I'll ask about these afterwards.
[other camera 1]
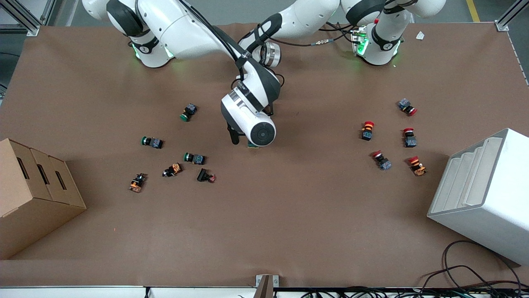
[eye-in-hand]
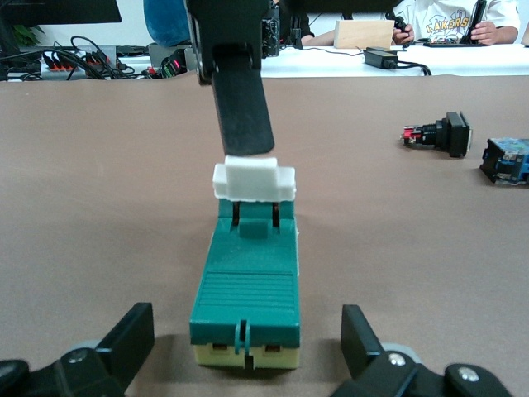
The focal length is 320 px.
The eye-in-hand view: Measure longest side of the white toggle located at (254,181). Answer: around 0.041 m
